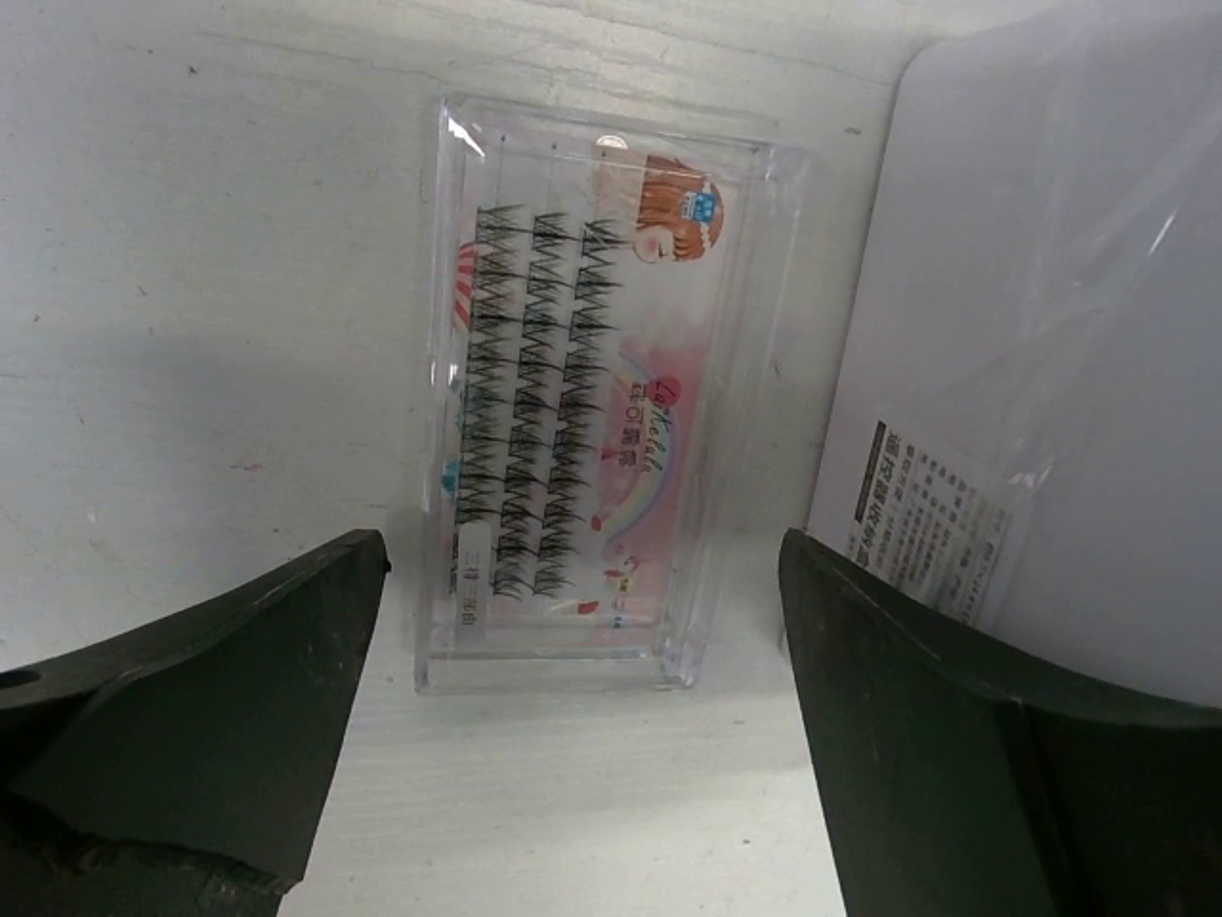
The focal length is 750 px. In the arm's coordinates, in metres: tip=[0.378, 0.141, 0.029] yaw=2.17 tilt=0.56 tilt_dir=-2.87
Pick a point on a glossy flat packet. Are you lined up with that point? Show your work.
Glossy flat packet: at (1032, 344)
Going straight down, the gripper lands at: (570, 524)
Gap right in the image ≈ 0.064 m
Gap up in the image ≈ 0.047 m
Image right, in the arm's axes = (cos(yaw), sin(yaw)) = (cos(2.17), sin(2.17)) = (-0.564, 0.826)
Image up, in the arm's axes = (-sin(yaw), cos(yaw)) = (-0.826, -0.564)
Move = gap right * image right + gap up * image up = 0.064 * (-0.564, 0.826) + 0.047 * (-0.826, -0.564) = (-0.075, 0.026) m
Goal = tip + move = (0.378, 0.141) + (-0.075, 0.026) = (0.303, 0.167) m
Length of the move = sqrt((-0.075)^2 + 0.026^2) = 0.079 m
Lined up (within 0.02 m)? 0.079 >= 0.02, so no
